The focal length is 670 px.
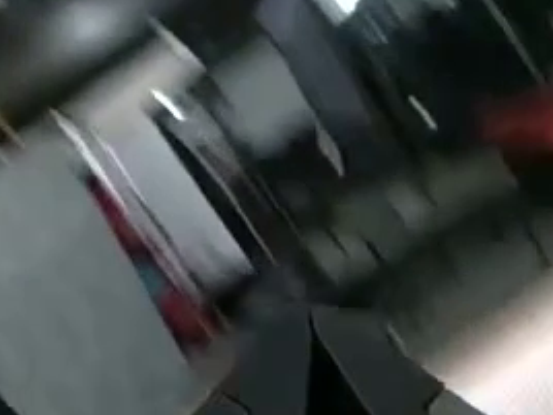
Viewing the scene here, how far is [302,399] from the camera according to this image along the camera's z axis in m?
0.07

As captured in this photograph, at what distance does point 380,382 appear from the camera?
7.7 centimetres

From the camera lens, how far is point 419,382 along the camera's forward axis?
77 mm

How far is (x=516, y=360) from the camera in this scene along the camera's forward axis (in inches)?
14.31

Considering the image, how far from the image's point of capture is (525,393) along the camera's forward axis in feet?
1.19

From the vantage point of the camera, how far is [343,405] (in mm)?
79

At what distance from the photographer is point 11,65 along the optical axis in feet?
9.22

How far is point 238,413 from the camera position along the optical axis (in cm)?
6.8
